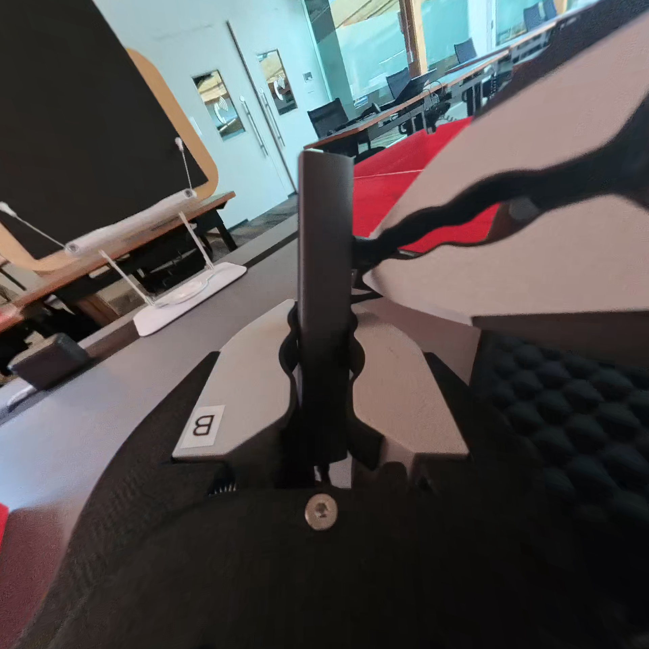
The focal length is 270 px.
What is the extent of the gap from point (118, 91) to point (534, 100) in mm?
595

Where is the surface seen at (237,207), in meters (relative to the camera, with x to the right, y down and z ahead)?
(-1.475, -1.977, 4.595)

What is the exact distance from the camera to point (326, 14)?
4.193 metres

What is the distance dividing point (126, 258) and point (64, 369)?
1.458m

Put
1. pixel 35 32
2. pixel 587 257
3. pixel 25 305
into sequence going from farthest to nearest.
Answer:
pixel 25 305 → pixel 35 32 → pixel 587 257

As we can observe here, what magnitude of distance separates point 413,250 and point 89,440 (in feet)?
1.388

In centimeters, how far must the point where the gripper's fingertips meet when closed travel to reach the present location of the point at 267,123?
554.2

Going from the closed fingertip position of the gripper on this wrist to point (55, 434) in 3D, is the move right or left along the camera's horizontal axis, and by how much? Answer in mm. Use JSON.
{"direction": "left", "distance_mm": 324}

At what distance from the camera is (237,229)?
183.20 inches

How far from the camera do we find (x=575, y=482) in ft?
0.385

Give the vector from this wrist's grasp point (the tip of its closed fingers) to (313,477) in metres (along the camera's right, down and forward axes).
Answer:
(-0.001, 0.037, -0.098)

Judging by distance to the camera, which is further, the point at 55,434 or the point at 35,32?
the point at 35,32

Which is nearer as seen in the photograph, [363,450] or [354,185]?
[363,450]

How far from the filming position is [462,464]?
0.203ft

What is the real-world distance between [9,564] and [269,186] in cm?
534.8

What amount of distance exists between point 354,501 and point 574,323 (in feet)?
0.215

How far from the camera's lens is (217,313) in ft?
1.438

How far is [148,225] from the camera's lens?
0.457m

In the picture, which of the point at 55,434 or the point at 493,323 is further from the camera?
the point at 55,434

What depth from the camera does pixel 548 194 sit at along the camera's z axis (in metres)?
0.080

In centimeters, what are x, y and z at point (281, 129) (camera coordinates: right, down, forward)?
(-73.1, -332.9, 465.2)

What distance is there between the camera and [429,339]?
0.234 m

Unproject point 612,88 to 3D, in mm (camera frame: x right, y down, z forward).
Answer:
(66, -54, 63)

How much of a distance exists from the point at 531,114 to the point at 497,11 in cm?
741.1

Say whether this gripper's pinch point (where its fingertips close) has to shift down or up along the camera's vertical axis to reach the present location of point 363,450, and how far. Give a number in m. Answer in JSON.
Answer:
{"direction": "down", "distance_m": 0.040}

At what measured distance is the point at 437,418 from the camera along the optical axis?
7.4 cm

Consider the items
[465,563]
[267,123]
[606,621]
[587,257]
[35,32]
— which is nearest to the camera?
[465,563]
